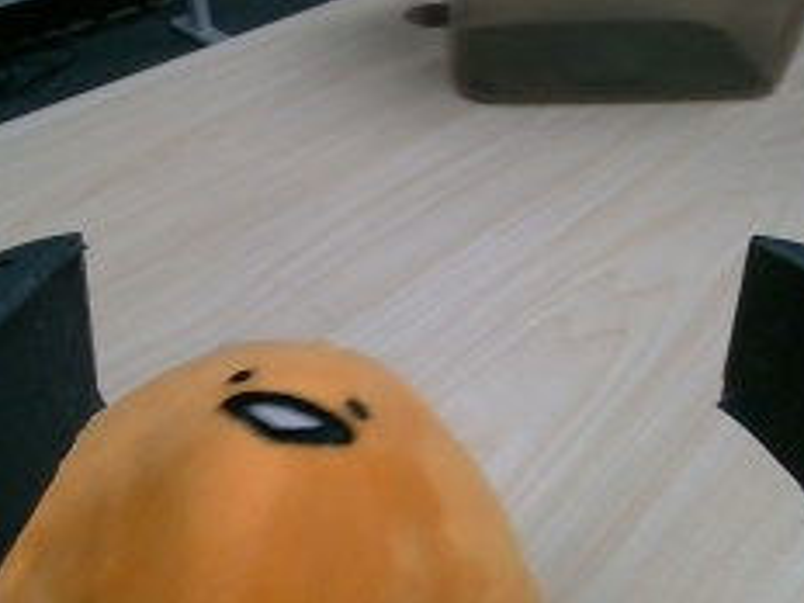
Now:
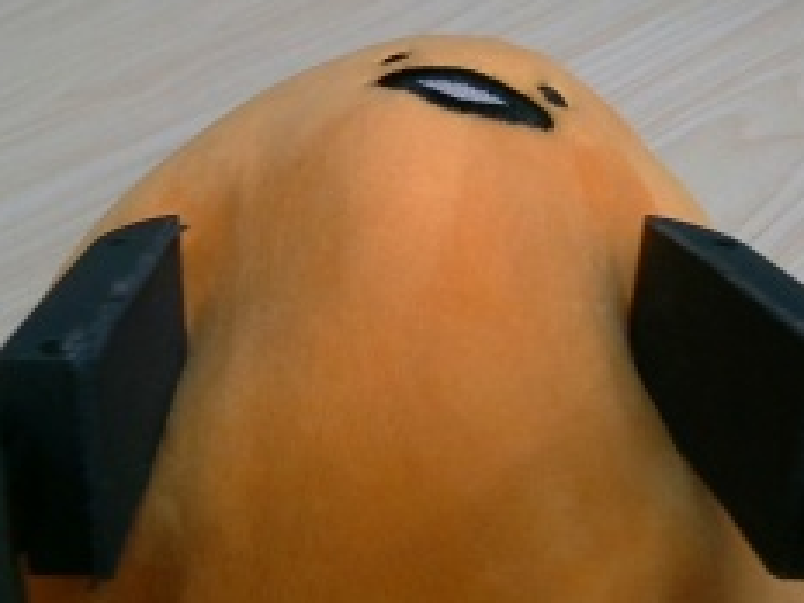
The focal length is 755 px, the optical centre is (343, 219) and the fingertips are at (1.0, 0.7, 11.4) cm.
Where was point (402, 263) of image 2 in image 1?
[222, 590]
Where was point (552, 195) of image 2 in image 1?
[346, 506]
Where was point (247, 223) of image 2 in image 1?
[112, 525]
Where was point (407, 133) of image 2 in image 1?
[235, 467]
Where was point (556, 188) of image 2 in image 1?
[350, 499]
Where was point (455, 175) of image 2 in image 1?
[268, 505]
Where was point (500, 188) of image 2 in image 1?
[303, 511]
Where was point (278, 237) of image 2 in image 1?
[135, 552]
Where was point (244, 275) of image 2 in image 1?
[104, 573]
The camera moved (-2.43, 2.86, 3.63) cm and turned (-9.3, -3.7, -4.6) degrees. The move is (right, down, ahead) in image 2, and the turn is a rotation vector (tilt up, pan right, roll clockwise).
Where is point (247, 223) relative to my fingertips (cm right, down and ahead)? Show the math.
Match in image 1: (112, 525)
Lens distortion: small
With the camera's turn undone = (112, 525) rotated by (9.3, 3.7, 4.6) degrees = (157, 370)
Disparity in y = 370 - 223 = 147 px
Pixels from centre = 370 - 219 = 151 px
Depth = (focal length * move down - pixels from centre * move ahead) / disparity = (755 * 2.86 - 151 * 3.63) / 147 = (2159.3 - 548.13) / 147 = 1611.17 / 147 = 11.0 cm
Right of the camera = (x - centre x) * depth / focal length = (247 - 343) * 11.0 / 755 = -1.4 cm
Down from the camera = (y - centre y) * depth / focal length = (223 - 219) * 11.0 / 755 = 0.1 cm
Offset = (right, down, depth) - fingertips = (-1.4, 0.1, 11.0) - (1.0, 0.7, 11.4) = (-2.4, -0.6, -0.4) cm
If I closed now, would that point be between the fingertips? maybe
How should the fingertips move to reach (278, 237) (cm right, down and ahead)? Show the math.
Match in image 1: (135, 552)
Lens distortion: small
With the camera's turn undone = (135, 552) rotated by (9.3, 3.7, 4.6) degrees = (177, 396)
Disparity in y = 396 - 237 = 159 px
Pixels from centre = 396 - 219 = 177 px
Depth = (focal length * move down - pixels from centre * move ahead) / disparity = (755 * 2.86 - 177 * 3.63) / 159 = (2159.3 - 642.51) / 159 = 1516.79 / 159 = 9.5 cm
Right of the camera = (x - centre x) * depth / focal length = (278 - 343) * 9.5 / 755 = -0.8 cm
Down from the camera = (y - centre y) * depth / focal length = (237 - 219) * 9.5 / 755 = 0.2 cm
Offset = (right, down, depth) - fingertips = (-0.8, 0.2, 9.5) - (1.0, 0.7, 11.4) = (-1.8, -0.5, -1.9) cm
If I closed now, would that point be between the fingertips? maybe
